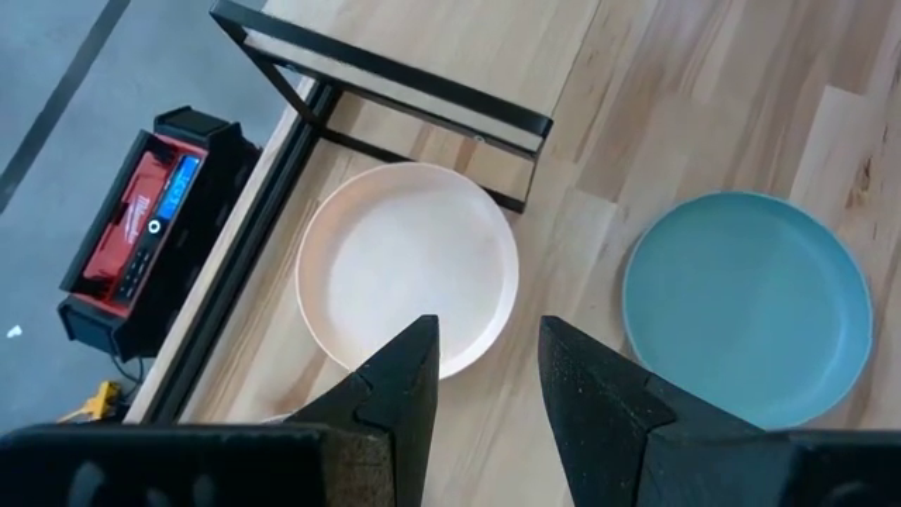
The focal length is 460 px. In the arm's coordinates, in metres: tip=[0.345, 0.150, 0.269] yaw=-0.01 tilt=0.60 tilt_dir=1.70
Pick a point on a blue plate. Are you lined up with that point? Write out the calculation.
Blue plate: pixel (749, 311)
Going straight down, the gripper lands at: (500, 360)
Offset right in the picture ≈ 0.205 m
Offset up in the picture ≈ 0.037 m
Picture right, in the arm's axes = (cos(yaw), sin(yaw)) = (cos(-0.01), sin(-0.01)) = (1.000, -0.010)
Picture up, in the arm's axes = (-sin(yaw), cos(yaw)) = (0.010, 1.000)
Move = offset right × picture right + offset up × picture up = 0.205 × (1.000, -0.010) + 0.037 × (0.010, 1.000) = (0.205, 0.035) m
Goal = tip + move = (0.345, 0.150) + (0.205, 0.035) = (0.550, 0.185) m
Distance to move = √(0.205² + 0.035²) = 0.208 m
Lined up (within 0.02 m)? 0.208 ≥ 0.02, so no
